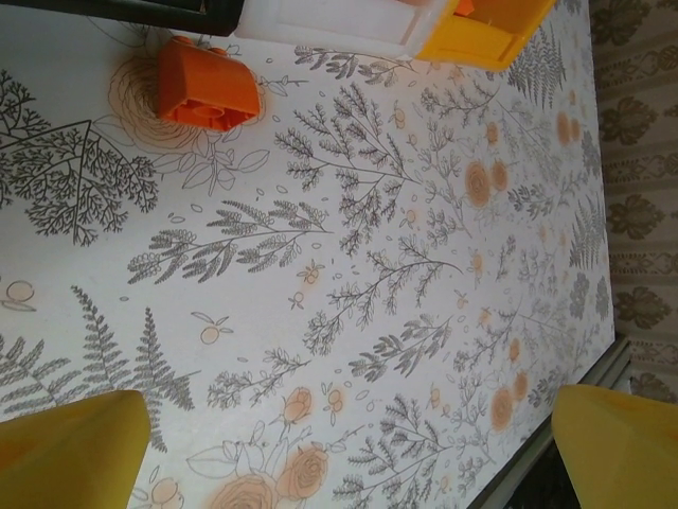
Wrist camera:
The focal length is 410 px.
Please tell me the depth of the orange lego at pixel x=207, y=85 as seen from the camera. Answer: 6.3 in.
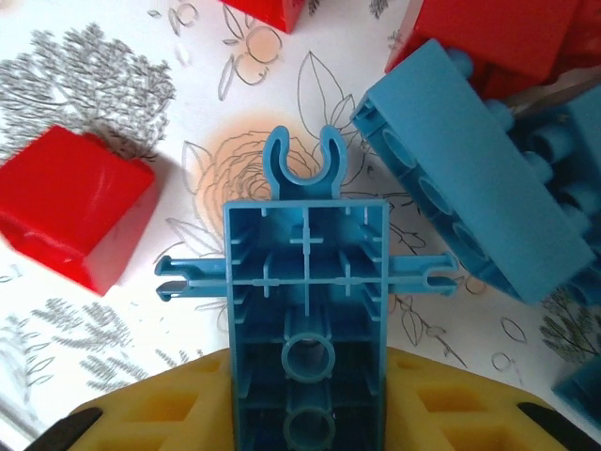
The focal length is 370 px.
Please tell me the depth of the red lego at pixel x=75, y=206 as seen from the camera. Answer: 3.6 in.
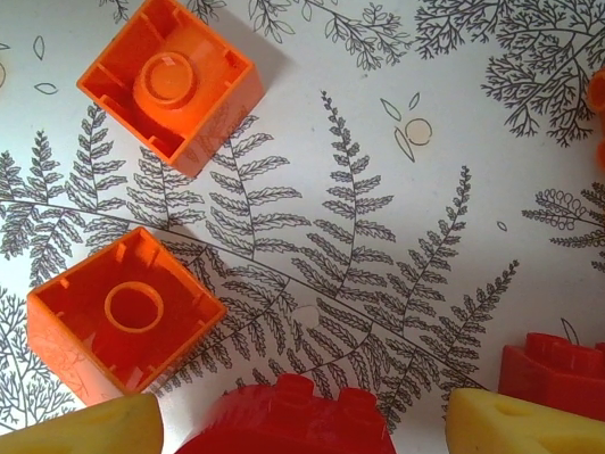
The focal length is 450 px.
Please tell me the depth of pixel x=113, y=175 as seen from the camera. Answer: 4.9 in.
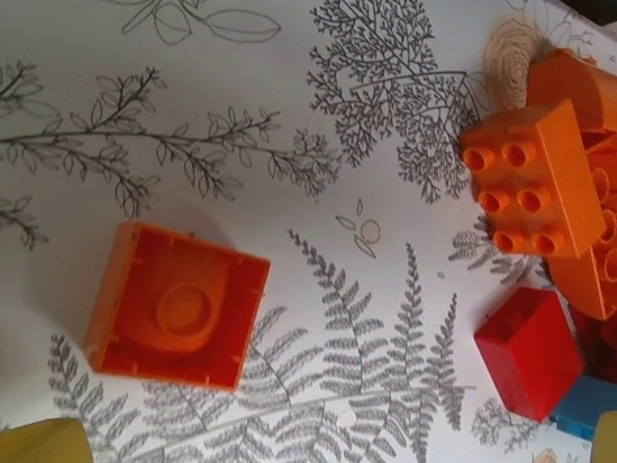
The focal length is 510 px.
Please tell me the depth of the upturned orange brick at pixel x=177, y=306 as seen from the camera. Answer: 4.4 in.
